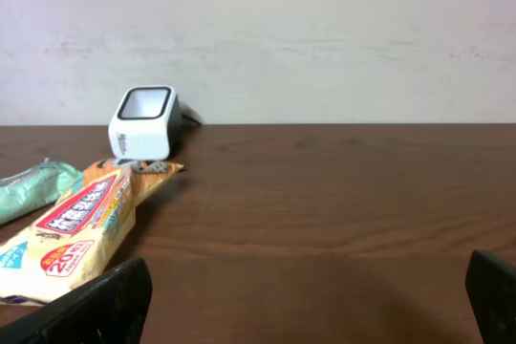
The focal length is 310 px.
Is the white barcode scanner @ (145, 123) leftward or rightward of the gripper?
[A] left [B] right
A
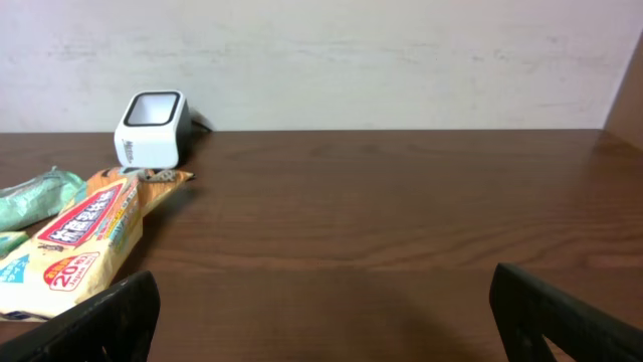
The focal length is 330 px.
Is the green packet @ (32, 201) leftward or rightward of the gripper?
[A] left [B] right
A
